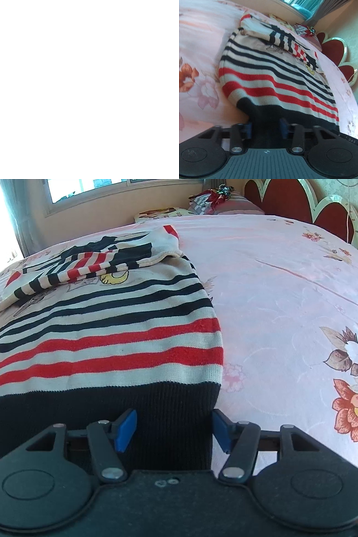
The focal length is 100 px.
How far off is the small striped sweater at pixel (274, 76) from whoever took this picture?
22.9 centimetres
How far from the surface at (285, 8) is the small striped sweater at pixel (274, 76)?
204.1 centimetres
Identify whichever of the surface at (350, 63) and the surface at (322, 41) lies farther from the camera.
the surface at (322, 41)
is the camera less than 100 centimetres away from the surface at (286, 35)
yes
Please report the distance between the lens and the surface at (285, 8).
151.8 centimetres
